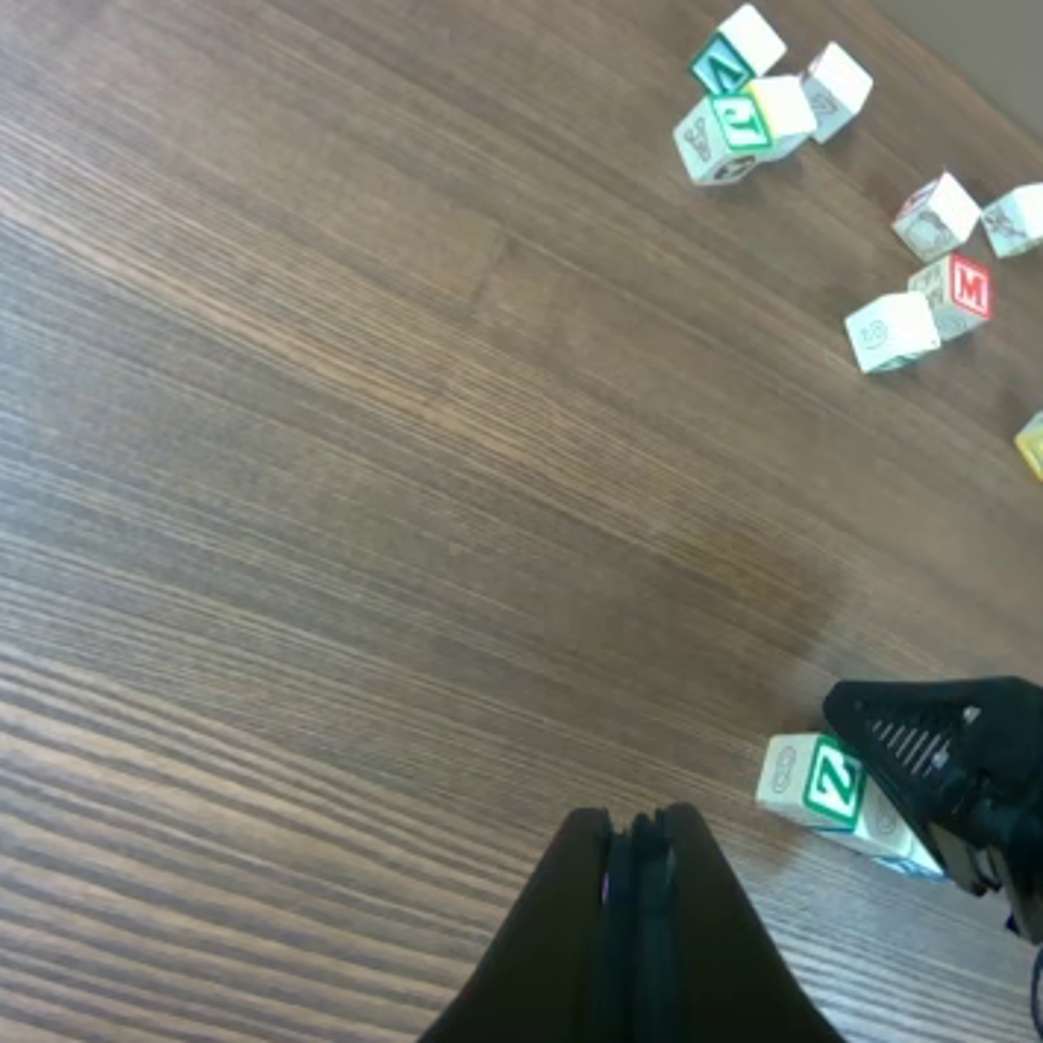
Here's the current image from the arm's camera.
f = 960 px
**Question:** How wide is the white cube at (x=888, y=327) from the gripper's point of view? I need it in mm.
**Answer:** 40 millimetres

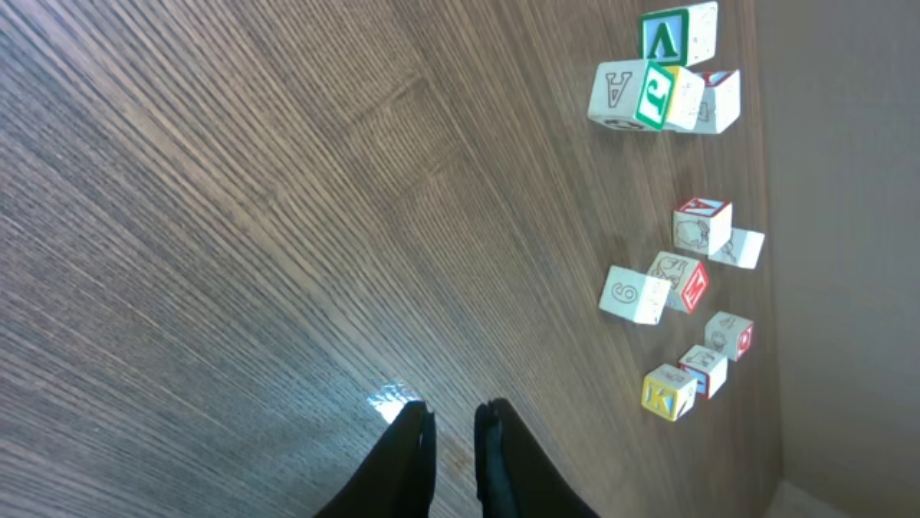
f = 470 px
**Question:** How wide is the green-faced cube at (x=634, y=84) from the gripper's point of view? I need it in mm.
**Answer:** 41 millimetres

